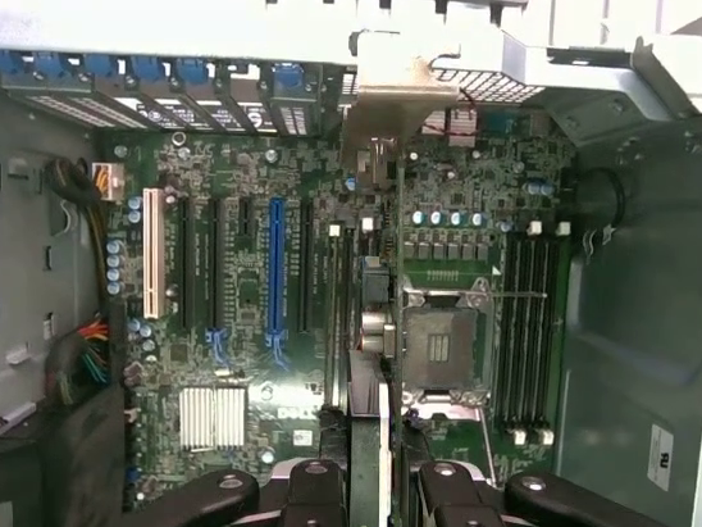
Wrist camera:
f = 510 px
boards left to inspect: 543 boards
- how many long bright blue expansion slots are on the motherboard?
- there's one long bright blue slot.
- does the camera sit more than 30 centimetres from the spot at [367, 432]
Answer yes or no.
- no
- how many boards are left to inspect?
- 543 boards
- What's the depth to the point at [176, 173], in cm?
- ~33.9 centimetres
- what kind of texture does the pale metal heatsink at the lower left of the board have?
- straight parallel ridges
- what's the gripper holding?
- a thin circuit card, seen edge-on
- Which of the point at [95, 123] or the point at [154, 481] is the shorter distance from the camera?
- the point at [95, 123]
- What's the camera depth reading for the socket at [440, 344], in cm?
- ~35.7 centimetres
